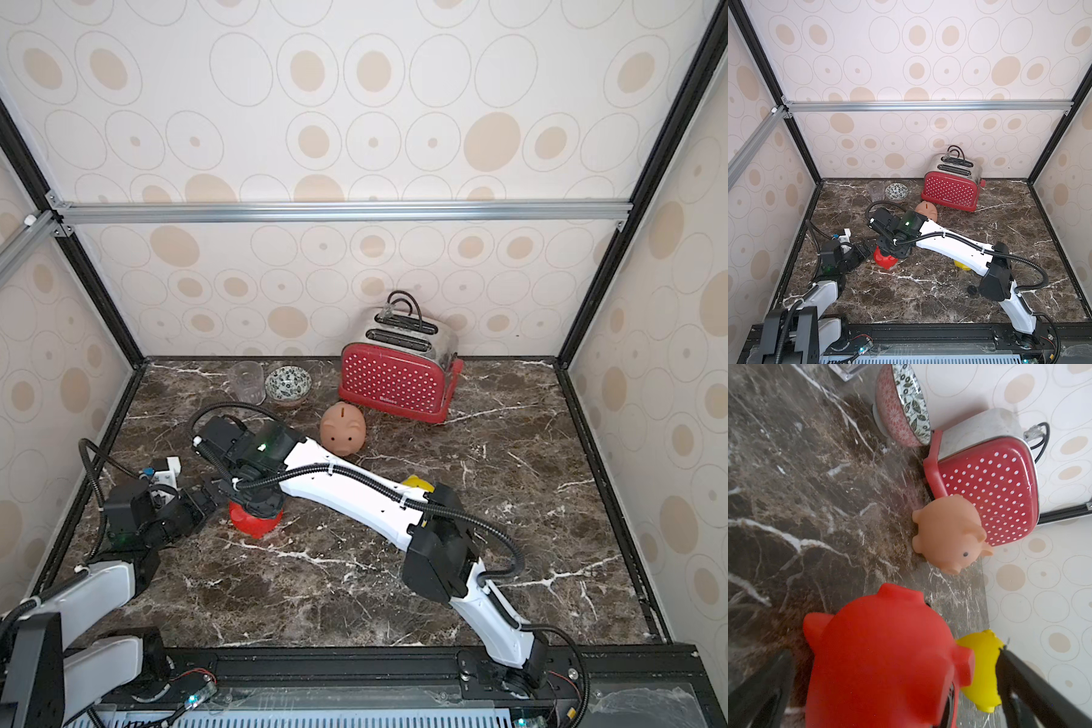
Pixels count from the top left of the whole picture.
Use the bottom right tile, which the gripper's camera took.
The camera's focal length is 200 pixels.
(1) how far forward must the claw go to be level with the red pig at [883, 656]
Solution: 0.8 cm
